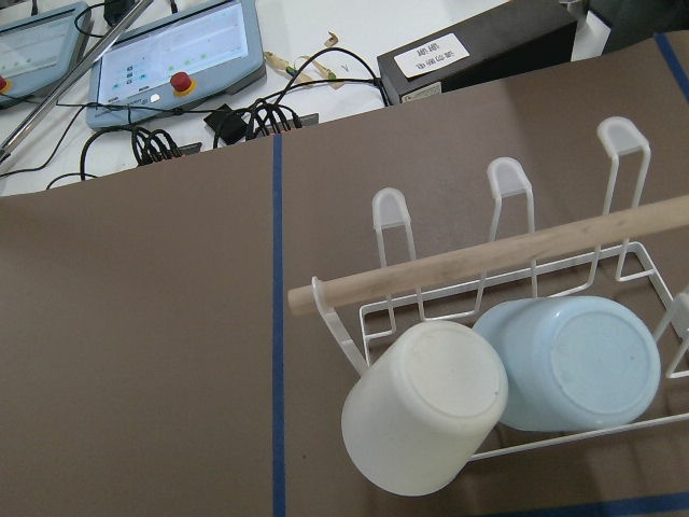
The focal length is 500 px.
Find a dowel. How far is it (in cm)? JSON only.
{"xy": [450, 266], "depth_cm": 23.4}
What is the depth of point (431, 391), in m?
0.22
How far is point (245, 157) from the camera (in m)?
0.55
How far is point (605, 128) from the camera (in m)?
0.27
